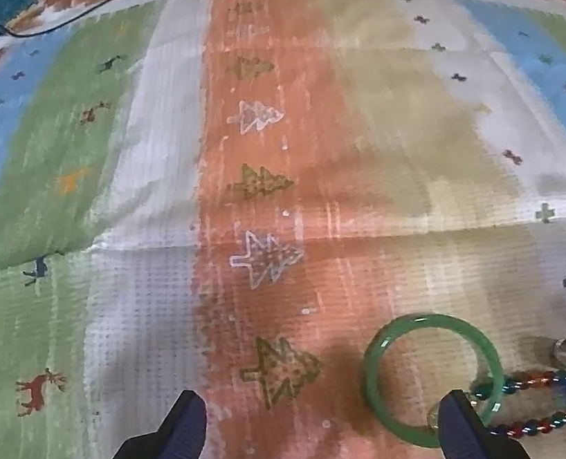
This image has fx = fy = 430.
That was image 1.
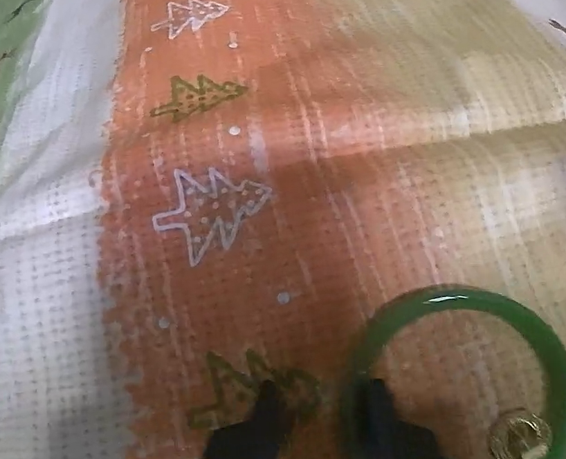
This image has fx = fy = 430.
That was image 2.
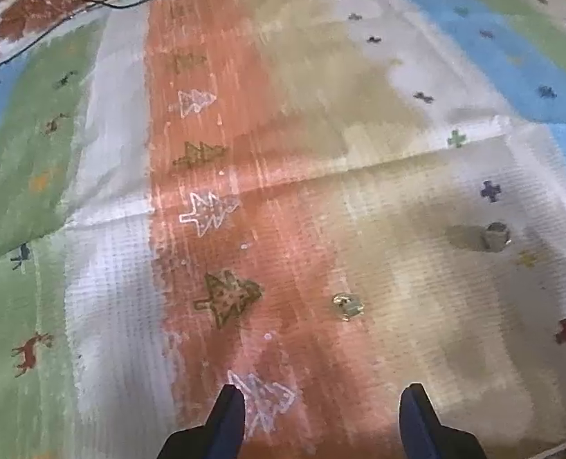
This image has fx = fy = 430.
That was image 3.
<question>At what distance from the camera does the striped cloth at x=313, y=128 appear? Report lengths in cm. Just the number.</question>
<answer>33.0</answer>
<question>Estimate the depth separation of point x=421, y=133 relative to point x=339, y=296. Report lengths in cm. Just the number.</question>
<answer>7.0</answer>
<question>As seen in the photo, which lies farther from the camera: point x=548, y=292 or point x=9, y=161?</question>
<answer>point x=9, y=161</answer>
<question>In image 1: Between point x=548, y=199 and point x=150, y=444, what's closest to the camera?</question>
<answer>point x=150, y=444</answer>
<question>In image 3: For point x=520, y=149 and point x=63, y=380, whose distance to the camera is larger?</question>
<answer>point x=520, y=149</answer>
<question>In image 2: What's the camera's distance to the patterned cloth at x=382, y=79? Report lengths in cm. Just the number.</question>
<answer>16.7</answer>
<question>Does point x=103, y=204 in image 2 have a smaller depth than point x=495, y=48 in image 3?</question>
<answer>yes</answer>
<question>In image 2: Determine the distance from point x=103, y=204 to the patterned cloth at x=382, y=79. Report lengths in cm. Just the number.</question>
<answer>12.2</answer>
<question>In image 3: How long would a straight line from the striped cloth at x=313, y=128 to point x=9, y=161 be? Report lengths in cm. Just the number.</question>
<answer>29.3</answer>
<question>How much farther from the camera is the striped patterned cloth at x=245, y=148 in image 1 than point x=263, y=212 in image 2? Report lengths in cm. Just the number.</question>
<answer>16.2</answer>
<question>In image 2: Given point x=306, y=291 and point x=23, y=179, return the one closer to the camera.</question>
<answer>point x=306, y=291</answer>
